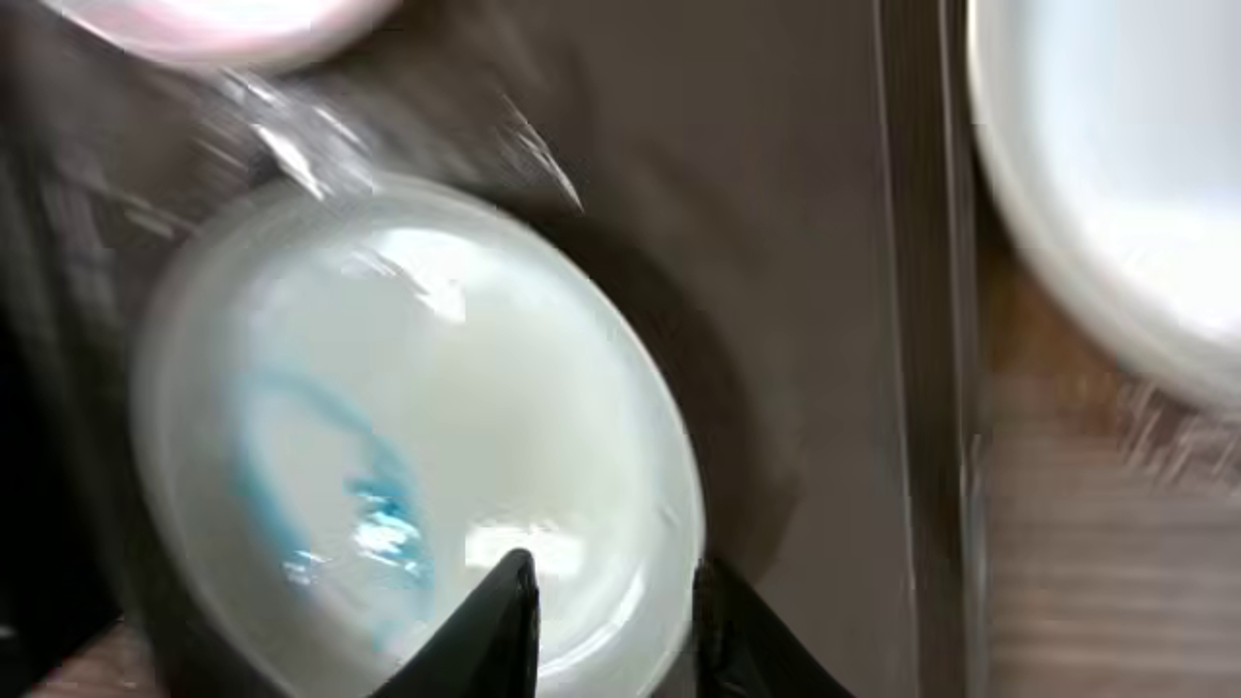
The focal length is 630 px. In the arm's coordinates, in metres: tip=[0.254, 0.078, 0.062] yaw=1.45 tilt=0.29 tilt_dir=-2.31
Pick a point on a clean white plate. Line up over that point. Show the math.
Clean white plate: pixel (1135, 175)
Going straight down, the gripper lands at: (681, 411)
Error right in the picture ≈ 0.088 m
Error up in the picture ≈ 0.059 m
Picture right, in the arm's axes = (cos(yaw), sin(yaw)) = (cos(1.45), sin(1.45)) = (0.121, 0.993)
Picture up, in the arm's axes = (-sin(yaw), cos(yaw)) = (-0.993, 0.121)
Move = error right × picture right + error up × picture up = 0.088 × (0.121, 0.993) + 0.059 × (-0.993, 0.121) = (-0.048, 0.095) m
Goal = tip + move = (0.254, 0.078) + (-0.048, 0.095) = (0.206, 0.173) m
Distance to move = √((-0.048)² + 0.095²) = 0.106 m
Lined up before the move (within 0.02 m)? 0.106 ≥ 0.02, so no
